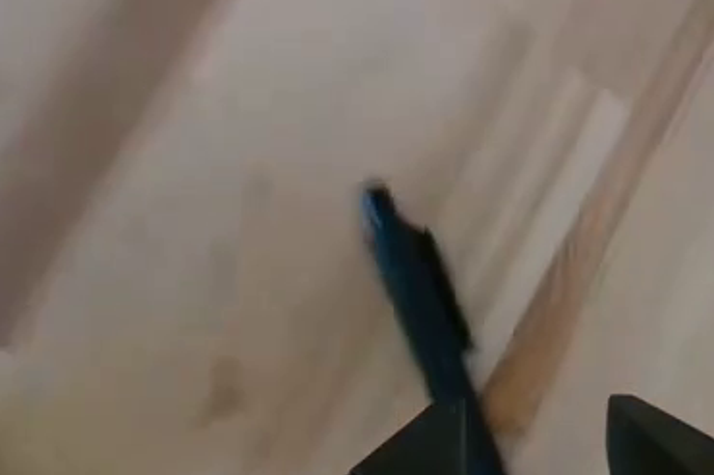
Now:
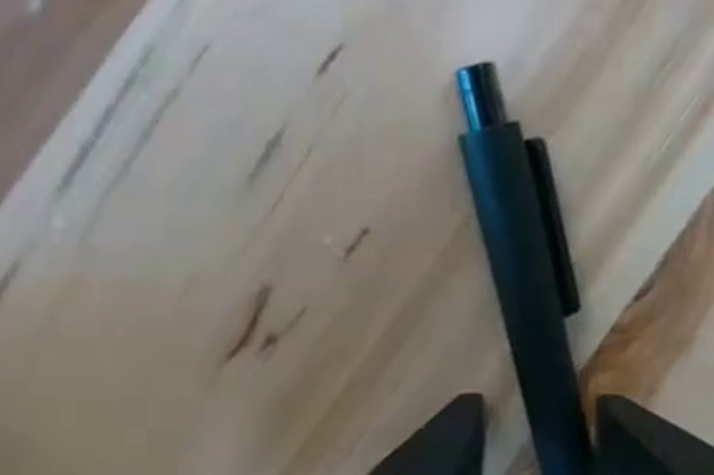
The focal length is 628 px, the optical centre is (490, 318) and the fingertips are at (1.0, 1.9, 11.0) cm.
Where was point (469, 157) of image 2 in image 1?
[373, 250]
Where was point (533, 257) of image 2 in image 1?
[428, 317]
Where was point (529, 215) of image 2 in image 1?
[427, 288]
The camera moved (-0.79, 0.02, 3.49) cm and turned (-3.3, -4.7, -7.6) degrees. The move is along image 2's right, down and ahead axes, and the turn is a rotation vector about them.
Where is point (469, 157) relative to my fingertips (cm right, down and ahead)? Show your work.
In image 1: (373, 250)
Lens distortion: small
Corrected for the turn = (373, 250) rotated by (3.3, 4.7, 7.6) degrees = (437, 203)
Shift in y = 203 - 157 = 46 px
Pixels from centre = 203 - 318 = -115 px
Depth = (focal length * move down - pixels from centre * move ahead) / shift = (628 * 0.02 - (-115) * 3.49) / 46 = (12.56 - (-401.35)) / 46 = 413.91 / 46 = 9.0 cm
Right of the camera = (x - centre x) * depth / focal length = (469 - 490) * 9.0 / 628 = -0.3 cm
Down from the camera = (y - centre y) * depth / focal length = (157 - 318) * 9.0 / 628 = -2.3 cm
Offset = (right, down, depth) - fingertips = (-0.3, -2.3, 9.0) - (1.0, 1.9, 11.0) = (-1.3, -4.2, -2.0) cm
Between the fingers? no
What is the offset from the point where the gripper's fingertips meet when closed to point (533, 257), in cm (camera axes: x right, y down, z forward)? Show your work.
In image 1: (428, 317)
Lens distortion: small
Corrected for the turn = (428, 317) rotated by (3.3, 4.7, 7.6) degrees = (483, 276)
Shift in x = 483 - 533 = -50 px
Pixels from centre = 483 - 490 = -7 px
Depth = (focal length * move right - pixels from centre * move ahead) / shift = (628 * (-0.79) - (-7) * 3.49) / (-50) = (-496.12 - (-24.43)) / (-50) = -471.69 / (-50) = 9.4 cm
Right of the camera = (x - centre x) * depth / focal length = (533 - 490) * 9.4 / 628 = 0.6 cm
Down from the camera = (y - centre y) * depth / focal length = (257 - 318) * 9.4 / 628 = -0.9 cm
Offset = (right, down, depth) - fingertips = (0.6, -0.9, 9.4) - (1.0, 1.9, 11.0) = (-0.4, -2.8, -1.6) cm
Between the fingers? no
